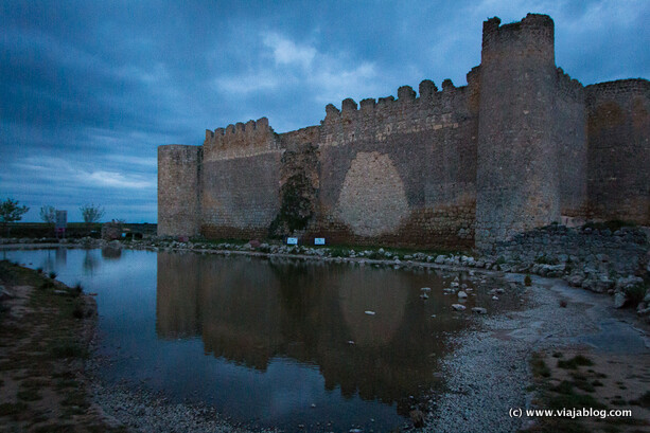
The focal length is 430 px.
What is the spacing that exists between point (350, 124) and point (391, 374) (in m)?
17.3

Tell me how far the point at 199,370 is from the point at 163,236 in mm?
26067

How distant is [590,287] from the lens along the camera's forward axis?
9.08m

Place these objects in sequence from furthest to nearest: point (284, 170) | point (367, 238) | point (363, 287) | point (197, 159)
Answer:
point (197, 159), point (284, 170), point (367, 238), point (363, 287)

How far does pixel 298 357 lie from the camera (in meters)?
5.04

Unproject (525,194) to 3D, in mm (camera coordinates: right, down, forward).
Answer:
(6221, -691, 13391)

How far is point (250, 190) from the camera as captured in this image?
25812 mm

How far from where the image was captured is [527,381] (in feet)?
13.2

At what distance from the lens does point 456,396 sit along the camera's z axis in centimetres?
379

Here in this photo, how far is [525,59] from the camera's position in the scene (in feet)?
44.7

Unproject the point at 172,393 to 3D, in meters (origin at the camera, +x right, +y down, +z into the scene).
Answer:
(-1.39, 1.62, 3.94)

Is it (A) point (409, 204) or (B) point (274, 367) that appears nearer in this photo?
(B) point (274, 367)

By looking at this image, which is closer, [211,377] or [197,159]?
[211,377]

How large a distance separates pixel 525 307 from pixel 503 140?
26.0 ft

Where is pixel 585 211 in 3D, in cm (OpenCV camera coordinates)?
(992, -20, 1641)

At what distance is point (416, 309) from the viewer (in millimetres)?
7395

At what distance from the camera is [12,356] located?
457 cm

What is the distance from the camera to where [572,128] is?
51.9 ft

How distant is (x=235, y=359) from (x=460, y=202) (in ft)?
43.2

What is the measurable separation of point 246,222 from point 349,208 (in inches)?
312

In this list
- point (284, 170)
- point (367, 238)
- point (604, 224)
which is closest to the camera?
point (604, 224)

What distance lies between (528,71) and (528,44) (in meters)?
0.84

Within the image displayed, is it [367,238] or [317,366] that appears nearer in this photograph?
[317,366]
